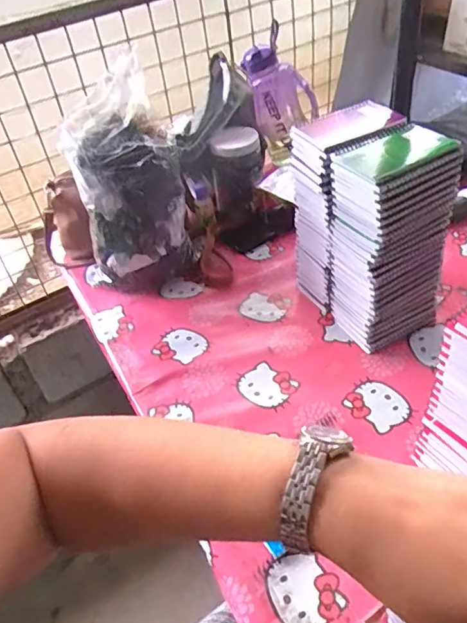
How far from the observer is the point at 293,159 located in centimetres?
71.5

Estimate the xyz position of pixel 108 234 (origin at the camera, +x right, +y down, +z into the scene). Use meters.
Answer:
(-0.209, -0.128, 0.851)

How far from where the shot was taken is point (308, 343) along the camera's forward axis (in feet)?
2.594

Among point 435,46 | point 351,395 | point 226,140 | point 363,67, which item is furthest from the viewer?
point 363,67

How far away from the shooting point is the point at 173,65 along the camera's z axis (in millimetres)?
1035

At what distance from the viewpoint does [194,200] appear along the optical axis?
39.05 inches

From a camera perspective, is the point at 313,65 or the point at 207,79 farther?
the point at 313,65

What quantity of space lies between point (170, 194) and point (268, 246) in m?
0.237

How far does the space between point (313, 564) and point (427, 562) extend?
1.211 ft

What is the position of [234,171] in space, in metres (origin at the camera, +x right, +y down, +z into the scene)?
(0.001, -0.273, 1.002)

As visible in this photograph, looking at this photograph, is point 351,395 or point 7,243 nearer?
point 351,395

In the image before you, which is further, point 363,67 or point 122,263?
point 363,67

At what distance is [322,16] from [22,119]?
700 mm

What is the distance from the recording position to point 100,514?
314 mm

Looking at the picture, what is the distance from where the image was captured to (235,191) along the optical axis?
1.034 metres

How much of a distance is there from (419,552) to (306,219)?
24.02 inches

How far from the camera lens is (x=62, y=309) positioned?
3.842ft

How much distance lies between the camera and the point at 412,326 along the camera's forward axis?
0.772 m

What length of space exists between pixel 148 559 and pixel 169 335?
0.708m

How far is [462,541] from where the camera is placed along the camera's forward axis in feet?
0.738

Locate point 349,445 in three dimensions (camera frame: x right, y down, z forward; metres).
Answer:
(0.062, 0.072, 0.275)

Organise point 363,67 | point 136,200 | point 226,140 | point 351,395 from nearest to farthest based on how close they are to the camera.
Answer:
point 351,395 < point 136,200 < point 226,140 < point 363,67

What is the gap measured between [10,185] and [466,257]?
861 millimetres
